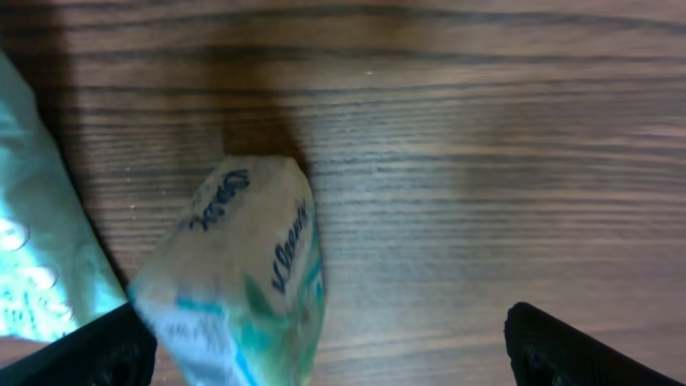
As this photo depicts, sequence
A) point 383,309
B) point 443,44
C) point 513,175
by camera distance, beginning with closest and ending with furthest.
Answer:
1. point 443,44
2. point 513,175
3. point 383,309

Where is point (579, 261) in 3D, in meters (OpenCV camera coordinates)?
(0.089, 0.026, 0.128)

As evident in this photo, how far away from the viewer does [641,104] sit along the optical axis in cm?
9.3

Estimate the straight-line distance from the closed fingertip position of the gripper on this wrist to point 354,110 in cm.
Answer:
5.7

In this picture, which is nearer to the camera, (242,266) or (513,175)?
(242,266)

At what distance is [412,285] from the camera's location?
137 mm

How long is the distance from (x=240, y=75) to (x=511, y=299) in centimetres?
13.2

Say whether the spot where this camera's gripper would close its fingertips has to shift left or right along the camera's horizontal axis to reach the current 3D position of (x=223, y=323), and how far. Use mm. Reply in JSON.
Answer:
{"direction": "left", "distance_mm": 21}

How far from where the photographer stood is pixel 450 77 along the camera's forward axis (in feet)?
0.295

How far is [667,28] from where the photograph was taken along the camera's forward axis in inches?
3.25

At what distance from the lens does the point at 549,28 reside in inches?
3.25

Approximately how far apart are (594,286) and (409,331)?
0.251 feet

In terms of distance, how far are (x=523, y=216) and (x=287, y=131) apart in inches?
3.25

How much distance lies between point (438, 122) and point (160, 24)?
75 mm

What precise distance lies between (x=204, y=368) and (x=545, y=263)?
0.120 meters

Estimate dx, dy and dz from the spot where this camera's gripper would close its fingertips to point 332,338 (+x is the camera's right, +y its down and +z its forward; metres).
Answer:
(-0.003, 0.032, 0.063)

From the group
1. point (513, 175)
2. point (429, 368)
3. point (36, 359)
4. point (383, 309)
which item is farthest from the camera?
point (429, 368)

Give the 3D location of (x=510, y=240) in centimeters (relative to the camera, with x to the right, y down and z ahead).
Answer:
(6.1, 1.8, 12.3)

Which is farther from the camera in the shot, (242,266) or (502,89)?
(502,89)

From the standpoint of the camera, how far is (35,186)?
87 mm

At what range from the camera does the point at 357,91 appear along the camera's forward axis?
92 mm

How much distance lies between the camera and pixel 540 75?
0.089m

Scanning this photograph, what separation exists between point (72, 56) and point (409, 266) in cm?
12.1

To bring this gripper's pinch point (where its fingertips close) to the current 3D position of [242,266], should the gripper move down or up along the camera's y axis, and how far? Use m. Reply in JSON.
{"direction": "up", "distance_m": 0.020}

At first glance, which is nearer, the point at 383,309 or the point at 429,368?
the point at 383,309

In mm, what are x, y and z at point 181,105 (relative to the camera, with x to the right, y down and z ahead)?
(-43, -23, 94)

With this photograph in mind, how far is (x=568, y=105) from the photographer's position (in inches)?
3.69
